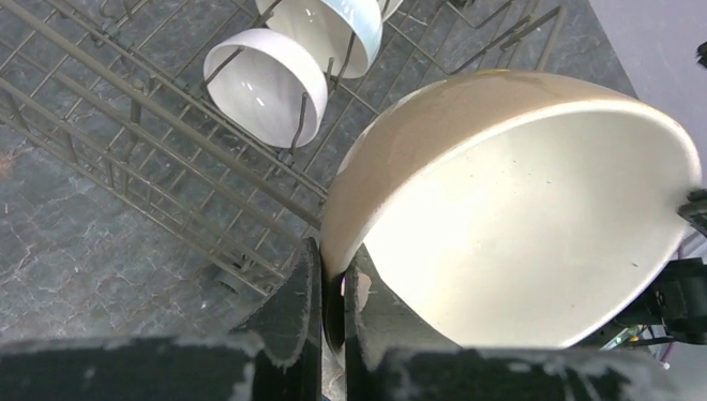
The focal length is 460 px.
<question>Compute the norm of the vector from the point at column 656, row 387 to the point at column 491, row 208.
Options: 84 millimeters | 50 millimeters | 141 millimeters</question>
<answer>141 millimeters</answer>
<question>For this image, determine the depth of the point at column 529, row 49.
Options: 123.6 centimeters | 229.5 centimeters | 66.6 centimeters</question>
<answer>66.6 centimeters</answer>
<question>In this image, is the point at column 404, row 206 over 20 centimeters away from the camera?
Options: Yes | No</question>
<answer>No</answer>
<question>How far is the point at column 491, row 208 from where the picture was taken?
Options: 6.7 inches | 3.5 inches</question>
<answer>6.7 inches</answer>
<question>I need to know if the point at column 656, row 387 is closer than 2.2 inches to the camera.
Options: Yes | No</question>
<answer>Yes</answer>
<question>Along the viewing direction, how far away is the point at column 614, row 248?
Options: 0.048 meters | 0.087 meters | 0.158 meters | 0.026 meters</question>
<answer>0.158 meters</answer>
